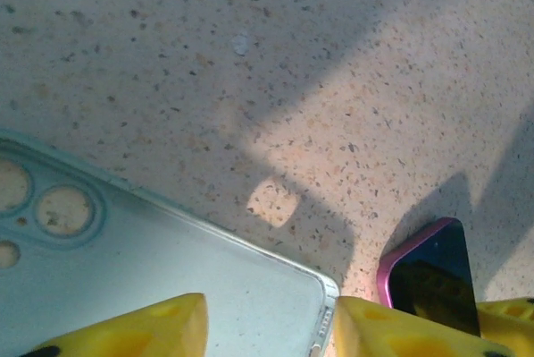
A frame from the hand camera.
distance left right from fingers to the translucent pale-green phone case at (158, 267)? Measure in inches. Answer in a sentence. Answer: Compared with the fingertips, the translucent pale-green phone case at (158, 267) sits off to the side by 1.5 in to the left.
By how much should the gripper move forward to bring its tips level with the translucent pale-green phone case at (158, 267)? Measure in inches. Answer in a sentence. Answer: Measured along the approach axis, the fingertips are short of the translucent pale-green phone case at (158, 267) by 1.0 in.
